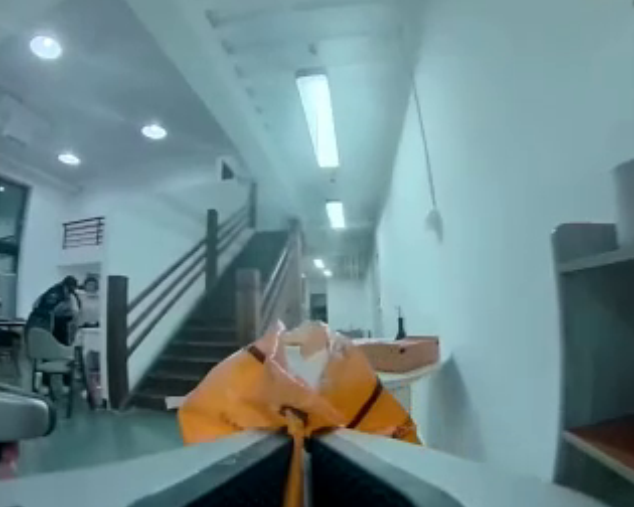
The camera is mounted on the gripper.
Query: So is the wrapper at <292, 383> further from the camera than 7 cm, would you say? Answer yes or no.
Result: Yes
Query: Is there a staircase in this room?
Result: Yes, there is.
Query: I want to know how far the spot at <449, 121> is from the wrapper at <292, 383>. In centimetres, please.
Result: Roughly 133 cm in a straight line.
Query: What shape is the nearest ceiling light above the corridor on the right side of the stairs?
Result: A long rectangle
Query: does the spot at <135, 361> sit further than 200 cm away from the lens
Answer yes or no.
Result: Yes
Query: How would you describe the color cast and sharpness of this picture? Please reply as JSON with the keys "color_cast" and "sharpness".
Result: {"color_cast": "bluish-green", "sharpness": "somewhat soft"}
